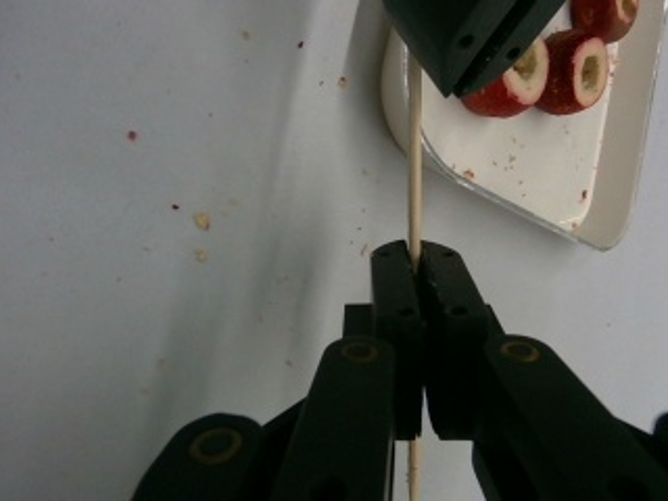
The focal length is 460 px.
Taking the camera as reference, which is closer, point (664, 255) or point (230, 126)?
point (230, 126)

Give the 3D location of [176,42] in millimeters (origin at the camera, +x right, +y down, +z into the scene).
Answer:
(-34, -46, 102)

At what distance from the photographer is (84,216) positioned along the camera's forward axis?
95 millimetres

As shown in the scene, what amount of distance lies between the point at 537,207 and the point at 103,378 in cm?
16.2

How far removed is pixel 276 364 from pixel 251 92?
7.0cm

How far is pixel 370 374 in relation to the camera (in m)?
0.062

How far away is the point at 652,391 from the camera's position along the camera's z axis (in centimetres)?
27.8

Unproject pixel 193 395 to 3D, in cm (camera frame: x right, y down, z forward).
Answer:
(-3.3, 3.4, 11.0)

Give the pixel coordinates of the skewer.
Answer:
[414,157]

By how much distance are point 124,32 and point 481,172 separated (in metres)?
0.116

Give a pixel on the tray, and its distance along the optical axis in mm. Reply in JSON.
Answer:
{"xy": [616, 209], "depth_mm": 200}

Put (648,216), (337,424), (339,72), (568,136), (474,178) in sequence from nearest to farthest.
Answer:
(337,424) < (339,72) < (474,178) < (568,136) < (648,216)

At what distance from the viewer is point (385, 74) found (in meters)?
0.128

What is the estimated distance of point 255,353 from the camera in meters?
0.119

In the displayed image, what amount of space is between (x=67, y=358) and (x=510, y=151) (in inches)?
6.02

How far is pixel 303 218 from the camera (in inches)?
4.88

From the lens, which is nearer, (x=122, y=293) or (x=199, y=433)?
(x=199, y=433)

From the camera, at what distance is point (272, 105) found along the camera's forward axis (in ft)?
0.381

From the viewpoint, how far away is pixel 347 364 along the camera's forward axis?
6.4 cm
